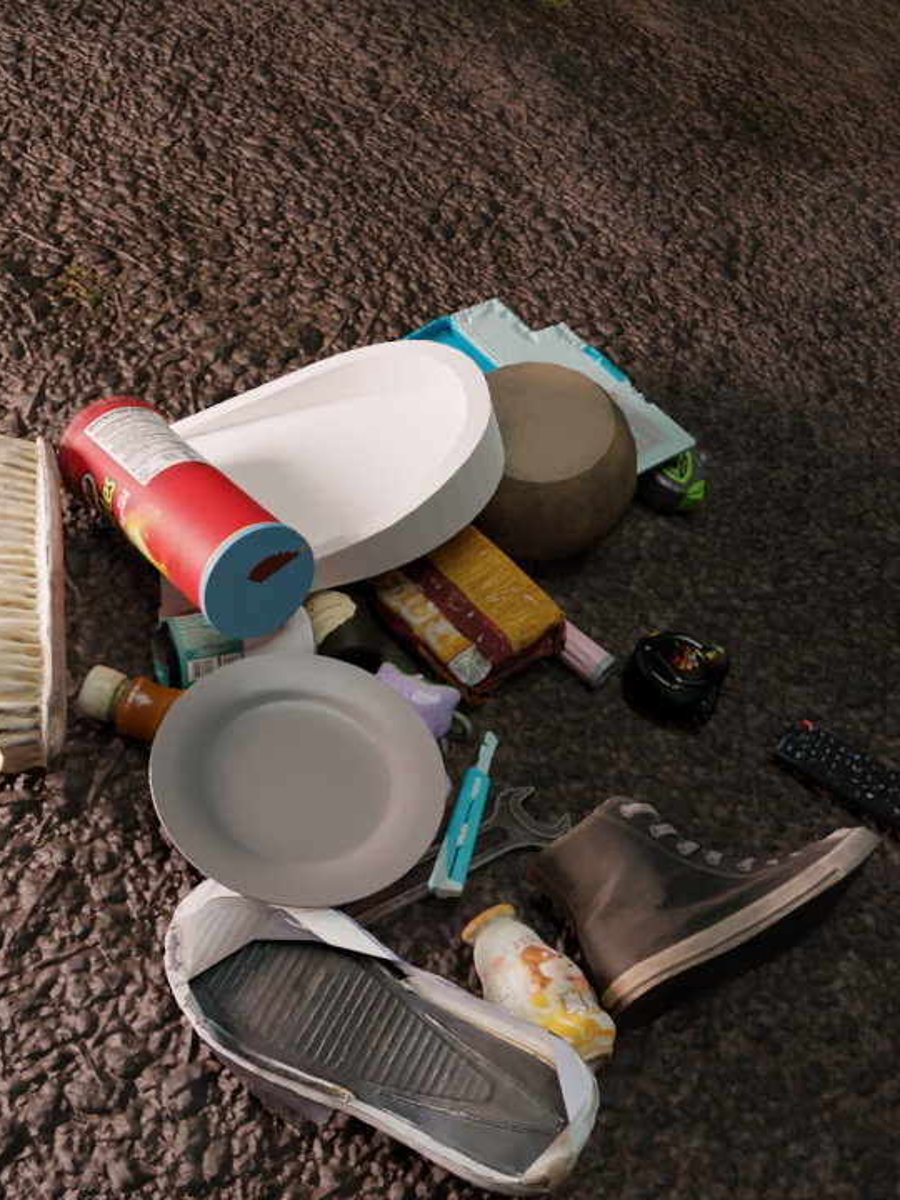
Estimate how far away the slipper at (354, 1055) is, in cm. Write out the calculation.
Edge pixels: (165, 935), (589, 1132)
Physical size parallel to the image plane ~ 26.1 cm
Size in the image = sqrt((589 - 165)**2 + (1132 - 935)**2) = 468 px
Focal length ~ 1530 px
Depth = focal length * physical size / size in the image = 1530 * 26.1 / 468 = 85.3 cm
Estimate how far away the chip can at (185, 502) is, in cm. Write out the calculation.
Edge pixels: (82, 410), (293, 615)
Physical size parallel to the image plane ~ 20.0 cm
Size in the image = sqrt((293 - 82)**2 + (615 - 410)**2) = 294 px
Depth = focal length * physical size / size in the image = 1530 * 20.0 / 294 = 104.1 cm
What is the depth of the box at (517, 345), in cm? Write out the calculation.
Edge pixels: (453, 313), (690, 449)
Physical size parallel to the image plane ~ 22.4 cm
Size in the image = sqrt((690 - 453)**2 + (449 - 313)**2) = 273 px
Depth = focal length * physical size / size in the image = 1530 * 22.4 / 273 = 125.5 cm
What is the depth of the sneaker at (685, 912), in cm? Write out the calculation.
Edge pixels: (599, 1000), (880, 839)
Physical size parallel to the image plane ~ 20.7 cm
Size in the image = sqrt((880 - 599)**2 + (1000 - 839)**2) = 324 px
Depth = focal length * physical size / size in the image = 1530 * 20.7 / 324 = 97.8 cm
